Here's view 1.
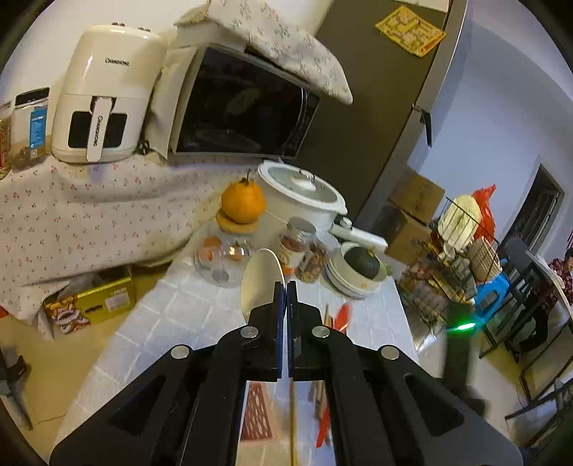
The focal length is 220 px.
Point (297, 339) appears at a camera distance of 8 centimeters.
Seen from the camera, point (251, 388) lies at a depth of 19 centimeters.
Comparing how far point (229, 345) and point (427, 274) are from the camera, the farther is point (427, 274).
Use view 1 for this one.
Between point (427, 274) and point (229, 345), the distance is 79 centimeters.
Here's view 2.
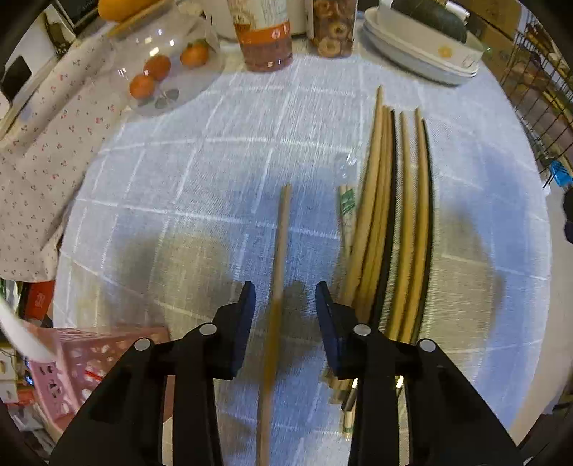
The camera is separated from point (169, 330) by 14 centimeters.
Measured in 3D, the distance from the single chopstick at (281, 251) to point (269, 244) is 1 centimeter.
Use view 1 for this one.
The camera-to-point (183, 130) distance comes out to 38 centimeters.
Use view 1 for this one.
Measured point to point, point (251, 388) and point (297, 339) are 17 centimeters apart.
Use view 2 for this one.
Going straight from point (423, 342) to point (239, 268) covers 12 centimeters.
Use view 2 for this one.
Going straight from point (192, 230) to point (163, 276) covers 4 centimeters.
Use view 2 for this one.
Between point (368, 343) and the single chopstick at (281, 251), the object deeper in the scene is the single chopstick at (281, 251).
